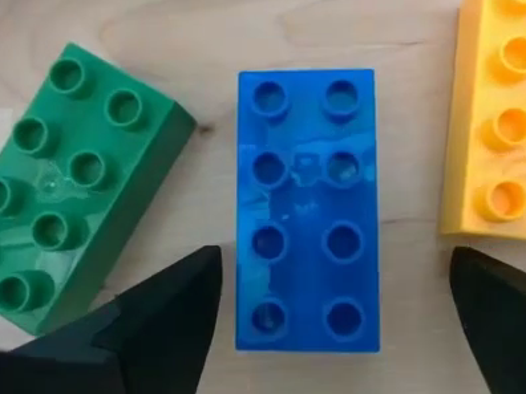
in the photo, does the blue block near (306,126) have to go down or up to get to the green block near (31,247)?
down
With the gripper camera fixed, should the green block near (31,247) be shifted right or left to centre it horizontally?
right
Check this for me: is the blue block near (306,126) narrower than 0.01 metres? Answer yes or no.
no
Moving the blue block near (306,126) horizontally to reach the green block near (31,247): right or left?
left
